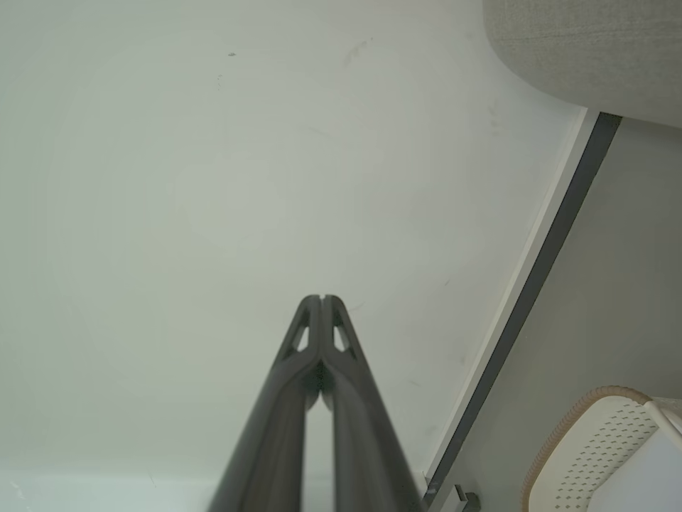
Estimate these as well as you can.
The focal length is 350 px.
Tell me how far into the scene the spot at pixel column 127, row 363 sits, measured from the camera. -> 686 mm
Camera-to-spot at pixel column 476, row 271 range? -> 670 mm
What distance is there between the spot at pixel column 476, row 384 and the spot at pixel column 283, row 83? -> 740 mm
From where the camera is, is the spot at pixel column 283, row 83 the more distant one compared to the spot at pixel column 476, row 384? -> No
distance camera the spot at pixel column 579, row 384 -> 583 mm
